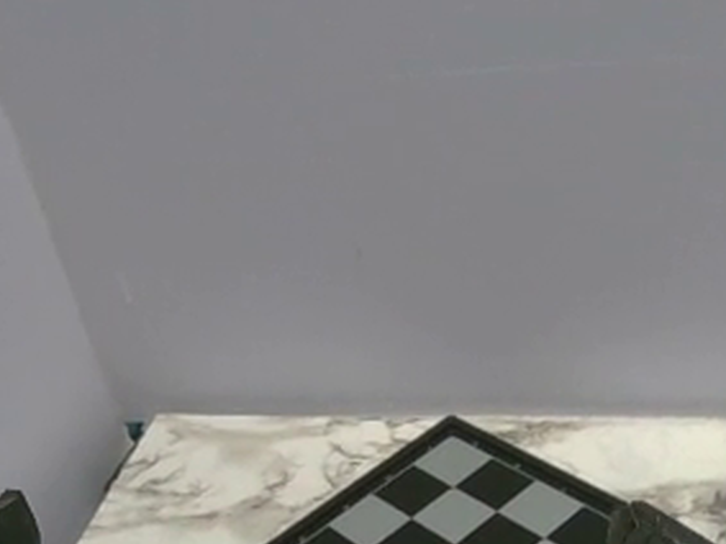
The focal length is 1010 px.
Prompt: Distance of pixel (719, 524) from the lens?
A: 26 cm B: 57 cm
Response: B

Prompt: Distance of pixel (244, 68) from the lens?
A: 61 cm B: 14 cm C: 29 cm D: 129 cm
Response: A

Prompt: Distance of pixel (34, 250) from the lens?
A: 143 cm B: 68 cm
Response: B

Prompt: Distance of pixel (627, 332) from the lens?
A: 64 cm B: 137 cm
Response: A

